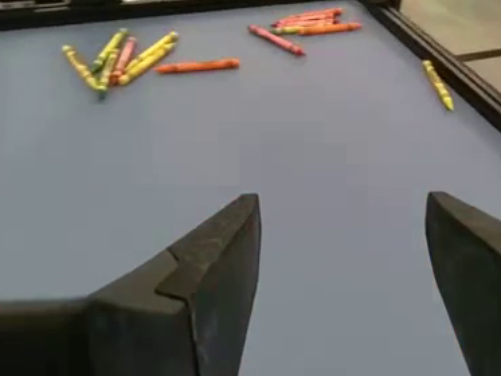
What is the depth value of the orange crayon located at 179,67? Its depth is about 47.4 cm.
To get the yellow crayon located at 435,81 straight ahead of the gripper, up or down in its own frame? The gripper should go down.
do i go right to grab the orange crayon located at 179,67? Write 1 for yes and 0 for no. 0
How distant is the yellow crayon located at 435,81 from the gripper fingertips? Looks like 42.2 cm.
